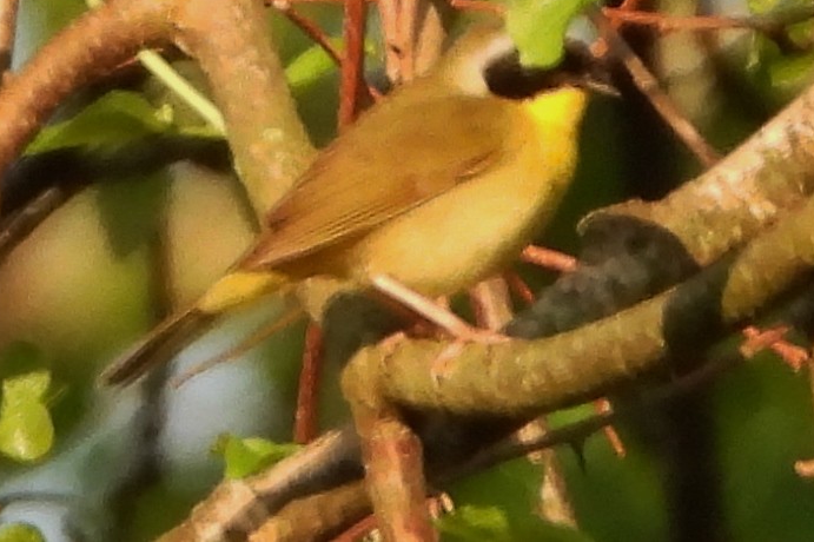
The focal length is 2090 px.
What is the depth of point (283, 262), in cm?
40.9
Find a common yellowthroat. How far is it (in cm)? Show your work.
Position in the image: (414, 189)
Endpoints: (103, 376), (594, 79)
Span in pixels = sqrt((594 - 103)^2 + (376 - 79)^2) = 574 px
Actual span ≈ 11.6 cm
Distance = focal length * actual span / span in pixels = 2090 * 11.6 / 574 = 42.2 cm
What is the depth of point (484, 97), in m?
0.442
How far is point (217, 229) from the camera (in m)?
0.584
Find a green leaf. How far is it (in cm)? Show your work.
Position in the image: (103, 124)
Endpoints: (26, 149), (160, 112)
Span in pixels = sqrt((160 - 26)^2 + (149 - 112)^2) = 139 px
Actual span ≈ 3.0 cm
Distance = focal length * actual span / span in pixels = 2090 * 3.0 / 139 = 45.1 cm
